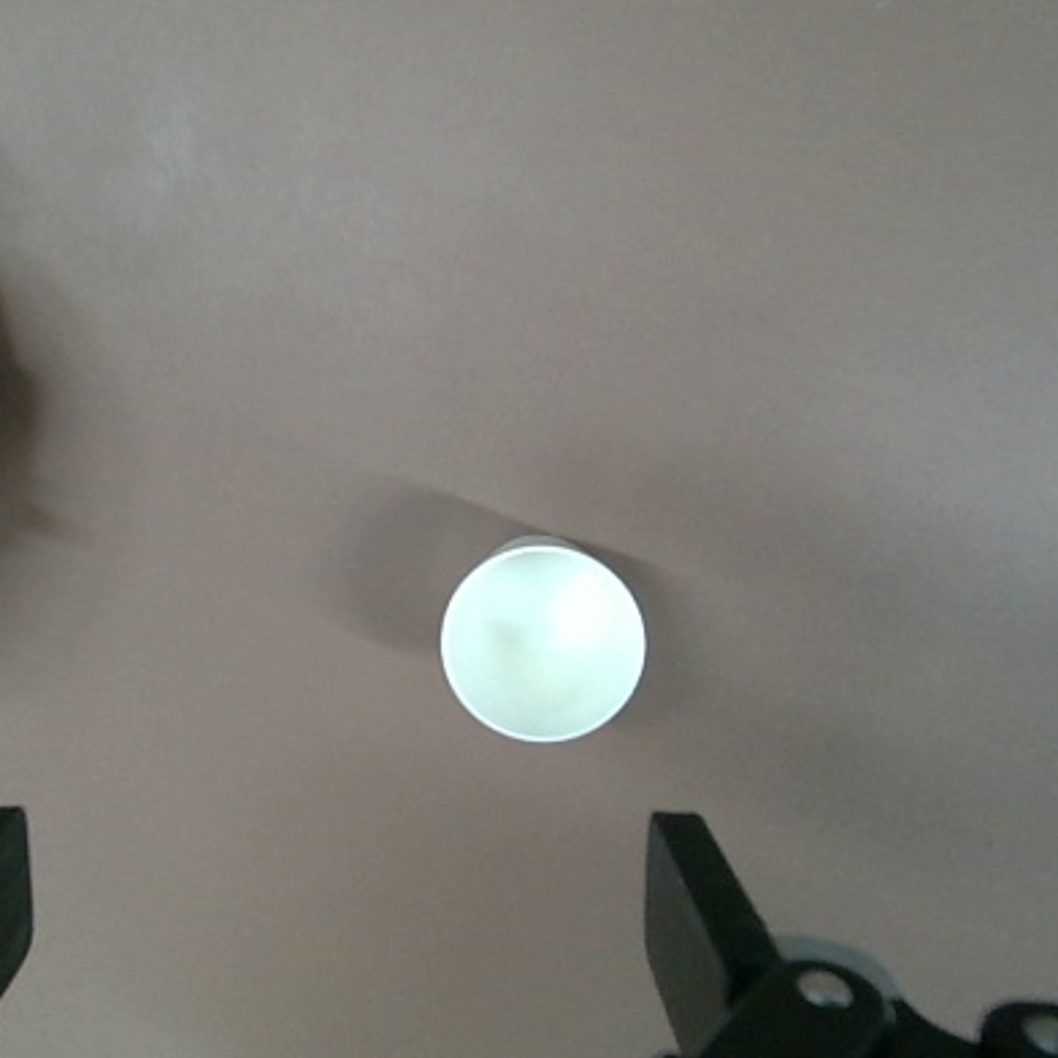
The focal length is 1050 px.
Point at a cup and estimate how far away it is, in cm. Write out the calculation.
Position in the image: (542, 642)
Edge pixels: (472, 572), (613, 713)
Span in pixels = sqrt((613 - 472)^2 + (713 - 572)^2) = 199 px
Physical span: about 7.7 cm
Distance from the camera = focal length * physical span / span in pixels = 1050 * 7.7 / 199 = 40.6 cm
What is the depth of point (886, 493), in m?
0.46
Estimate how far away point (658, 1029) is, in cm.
50.0
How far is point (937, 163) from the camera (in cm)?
44.0
